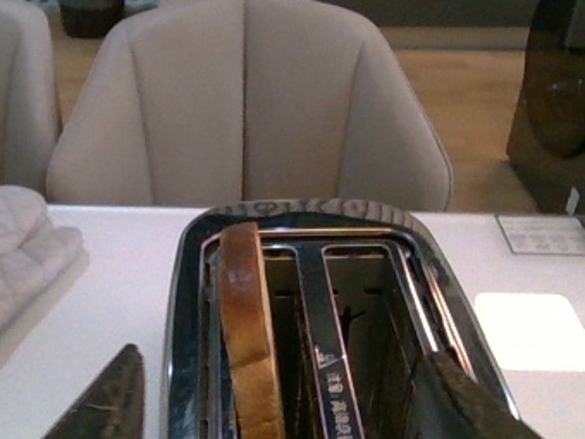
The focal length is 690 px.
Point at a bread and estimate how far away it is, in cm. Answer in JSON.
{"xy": [248, 343], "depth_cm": 29.6}
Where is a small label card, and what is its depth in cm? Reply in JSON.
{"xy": [565, 234], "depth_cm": 74.1}
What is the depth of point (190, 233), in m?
0.420
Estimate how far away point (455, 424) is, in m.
0.085
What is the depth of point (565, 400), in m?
0.555
